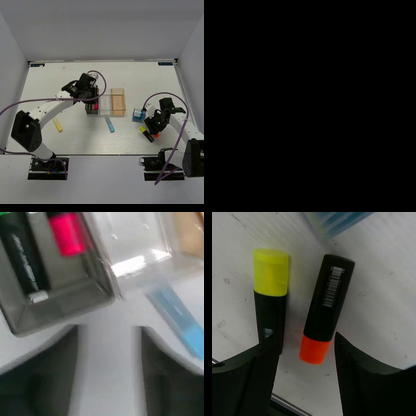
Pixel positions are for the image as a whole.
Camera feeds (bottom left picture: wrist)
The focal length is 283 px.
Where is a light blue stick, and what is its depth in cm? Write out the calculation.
Location: (182, 320)
Edge pixels: (172, 330), (192, 315)
Size in the image = √((192 - 172)² + (330 - 315)²) = 25 px
True size ≈ 2.6 cm
Distance = focal length · true size / size in the image = 283 · 2.6 / 25 = 29.4 cm
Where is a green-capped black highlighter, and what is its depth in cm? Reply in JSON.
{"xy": [16, 240], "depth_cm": 22.9}
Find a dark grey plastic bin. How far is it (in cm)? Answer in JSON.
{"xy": [9, 308], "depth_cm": 21.4}
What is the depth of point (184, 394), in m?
0.060
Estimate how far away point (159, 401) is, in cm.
7.9
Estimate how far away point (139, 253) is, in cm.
27.7
